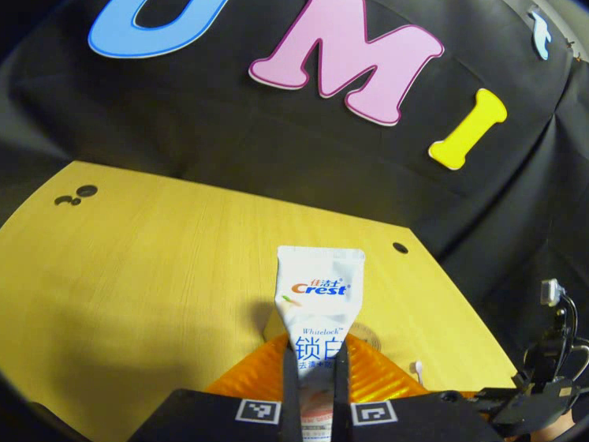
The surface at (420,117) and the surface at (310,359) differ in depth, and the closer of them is the surface at (310,359).
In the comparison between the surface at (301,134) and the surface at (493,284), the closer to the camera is the surface at (301,134).
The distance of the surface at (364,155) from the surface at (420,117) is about 18.6 centimetres.
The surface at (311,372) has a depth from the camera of 11.0 centimetres.
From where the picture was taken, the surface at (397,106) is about 49.5 centimetres away.
